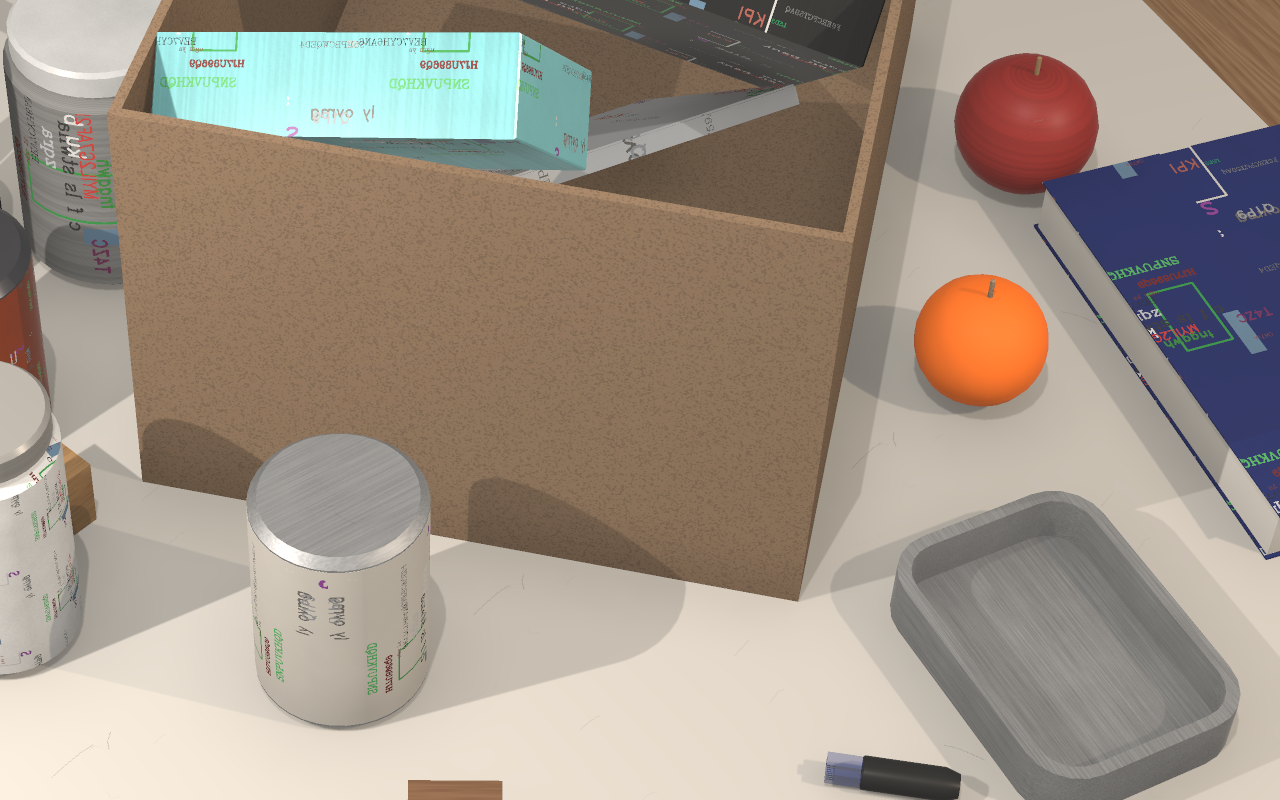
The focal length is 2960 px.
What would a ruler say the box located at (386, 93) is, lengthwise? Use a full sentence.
Measured along its longest side, the box located at (386, 93) is about 0.18 m.
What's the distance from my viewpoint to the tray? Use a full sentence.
The camera sees the tray at a depth of 1.30 m.
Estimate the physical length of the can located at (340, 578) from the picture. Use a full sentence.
The maximum extent of the can located at (340, 578) is roughly 0.13 m.
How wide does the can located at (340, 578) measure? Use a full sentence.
The breadth of the can located at (340, 578) is about 0.07 m.
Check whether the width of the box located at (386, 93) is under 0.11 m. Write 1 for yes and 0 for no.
1
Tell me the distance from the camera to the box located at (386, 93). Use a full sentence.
The box located at (386, 93) has a depth from the camera of 1.18 m.
